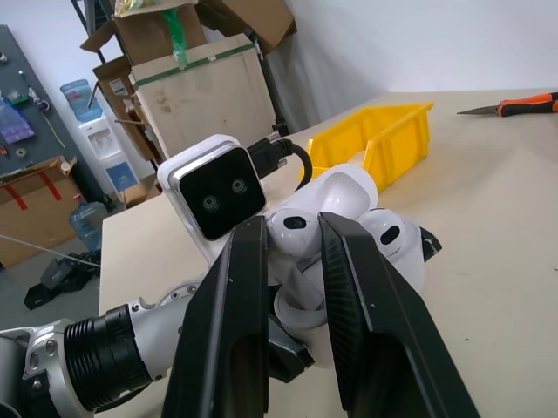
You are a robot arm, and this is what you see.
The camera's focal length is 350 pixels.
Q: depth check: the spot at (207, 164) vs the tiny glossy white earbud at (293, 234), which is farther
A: I'd go with the spot at (207, 164).
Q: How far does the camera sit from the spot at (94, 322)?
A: Roughly 23.2 cm from the viewpoint.
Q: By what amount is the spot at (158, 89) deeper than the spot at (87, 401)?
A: I'd say 82.9 cm.
